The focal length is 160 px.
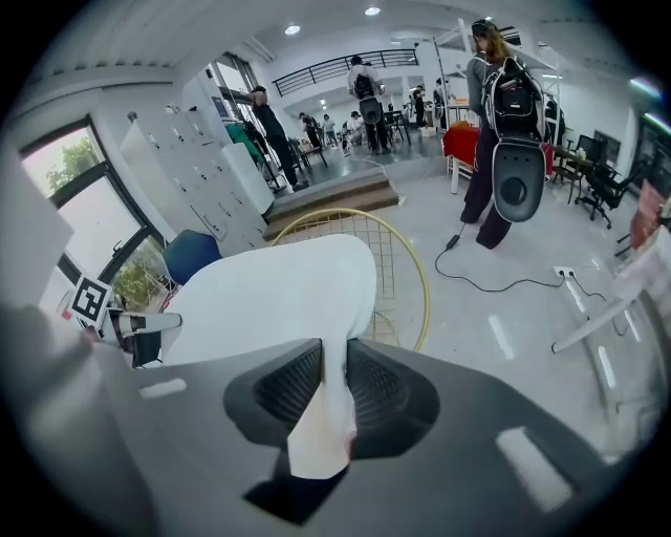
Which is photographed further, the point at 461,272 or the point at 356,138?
the point at 356,138

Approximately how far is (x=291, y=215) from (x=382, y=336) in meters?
1.868

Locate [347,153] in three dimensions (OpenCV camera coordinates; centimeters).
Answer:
(27.0, -249.8, 312.6)

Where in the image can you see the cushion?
(274, 294)

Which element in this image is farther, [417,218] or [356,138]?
[356,138]

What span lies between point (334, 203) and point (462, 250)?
147.9 cm

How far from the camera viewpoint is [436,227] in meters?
1.269

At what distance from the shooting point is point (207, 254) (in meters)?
1.020

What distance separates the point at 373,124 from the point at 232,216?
260.2cm

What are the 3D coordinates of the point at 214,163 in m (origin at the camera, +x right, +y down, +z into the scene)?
(-1.280, -1.077, 1.259)

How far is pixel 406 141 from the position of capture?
2.717 metres

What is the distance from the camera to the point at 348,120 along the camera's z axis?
3355 mm

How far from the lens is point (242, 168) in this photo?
1661 millimetres

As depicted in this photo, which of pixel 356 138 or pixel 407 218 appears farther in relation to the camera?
pixel 356 138

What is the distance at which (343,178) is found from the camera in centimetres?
206.8

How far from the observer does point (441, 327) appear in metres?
0.749

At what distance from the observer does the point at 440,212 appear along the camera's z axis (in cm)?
137.5

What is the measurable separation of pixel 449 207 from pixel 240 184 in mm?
2409
